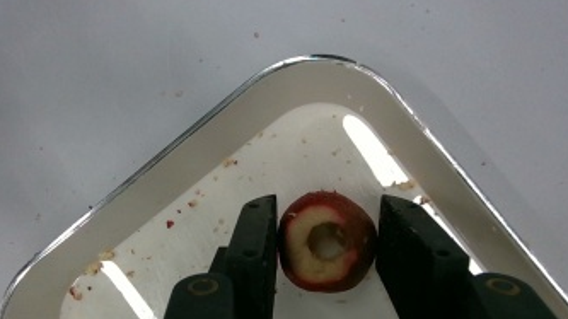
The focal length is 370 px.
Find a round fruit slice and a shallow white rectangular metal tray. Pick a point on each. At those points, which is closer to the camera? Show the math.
Round fruit slice: at (328, 232), depth ≈ 8.5 cm
Shallow white rectangular metal tray: at (316, 128), depth ≈ 12.2 cm
Compare the depths: 8.5 < 12.2
Closer: round fruit slice
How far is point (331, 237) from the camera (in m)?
0.09
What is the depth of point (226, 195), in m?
0.13
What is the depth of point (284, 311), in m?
0.12
